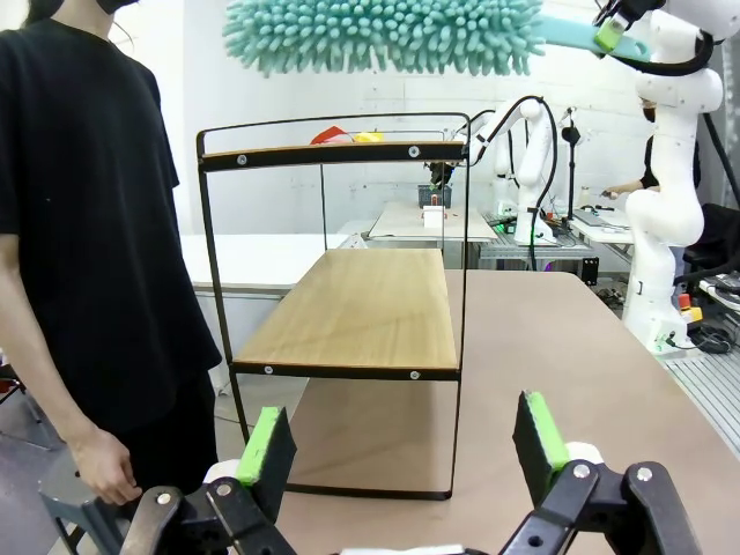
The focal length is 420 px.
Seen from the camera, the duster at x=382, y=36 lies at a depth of 12 in.
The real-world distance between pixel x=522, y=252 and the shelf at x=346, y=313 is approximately 67 in.
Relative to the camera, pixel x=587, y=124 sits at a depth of 121 in.
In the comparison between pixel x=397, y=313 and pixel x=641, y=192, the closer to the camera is pixel x=397, y=313.
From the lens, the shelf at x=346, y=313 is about 18 in away.
